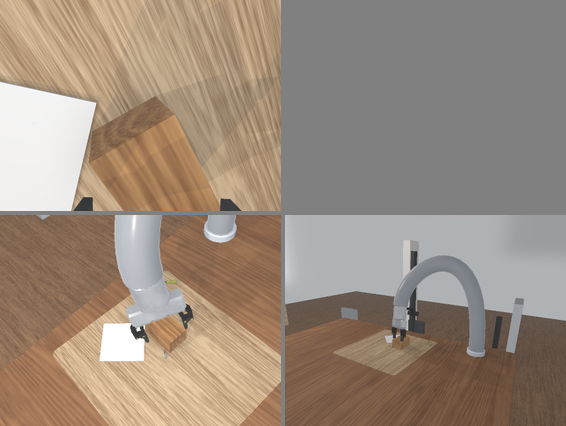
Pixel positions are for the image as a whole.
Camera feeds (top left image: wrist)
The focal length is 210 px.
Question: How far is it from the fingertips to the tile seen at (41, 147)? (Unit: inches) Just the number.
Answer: 3.5

